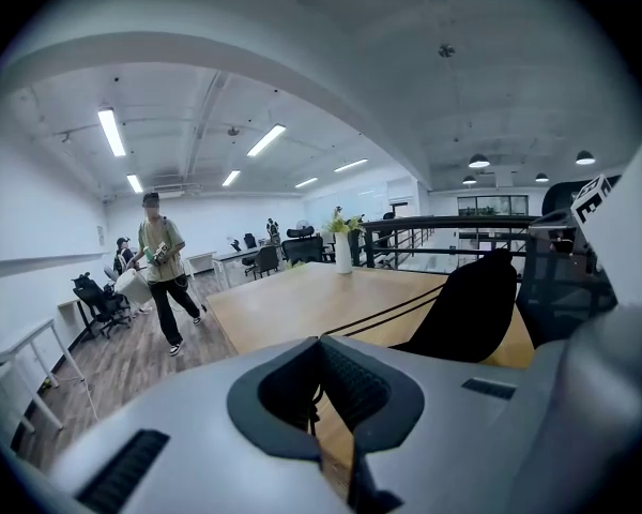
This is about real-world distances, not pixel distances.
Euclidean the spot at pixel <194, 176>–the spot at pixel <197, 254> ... 251 centimeters.
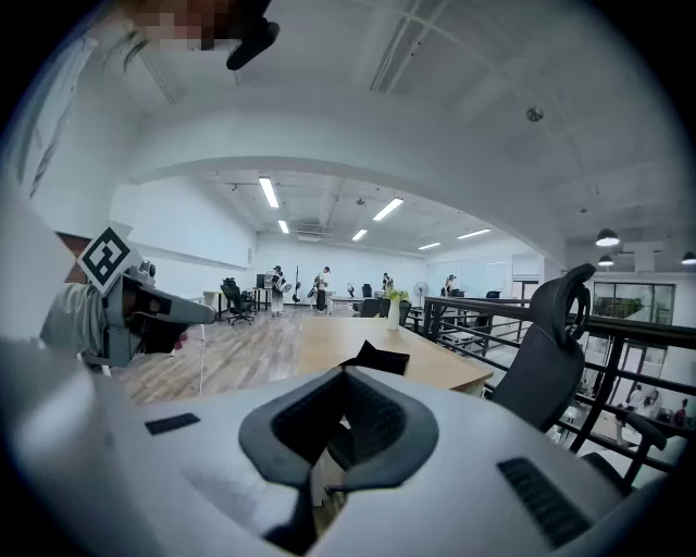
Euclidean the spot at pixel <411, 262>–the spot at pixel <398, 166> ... 515 centimeters.
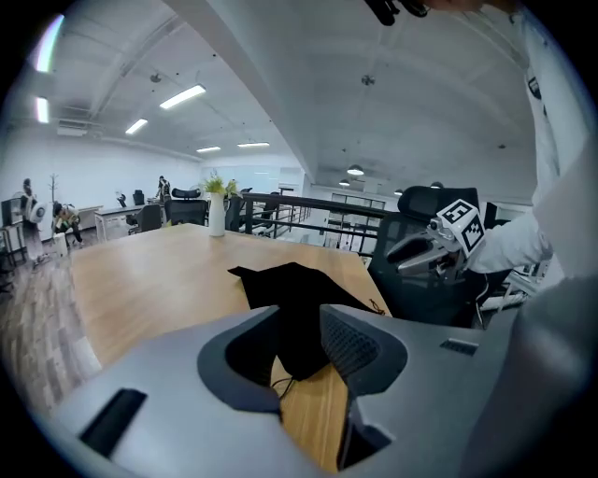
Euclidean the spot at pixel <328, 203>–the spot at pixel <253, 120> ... 456 centimeters.
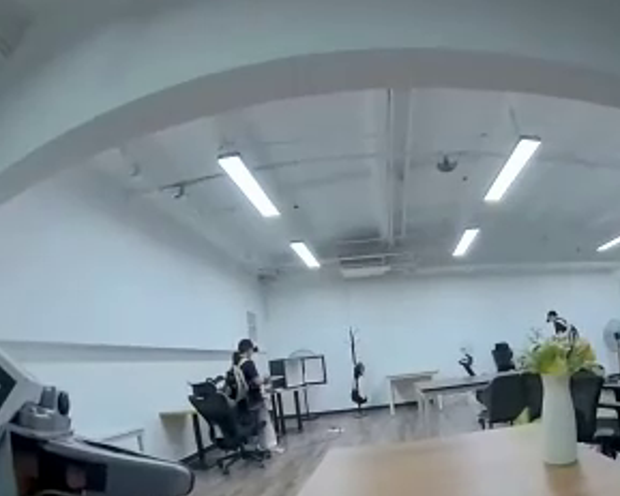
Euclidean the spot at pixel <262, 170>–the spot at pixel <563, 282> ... 516 centimeters.
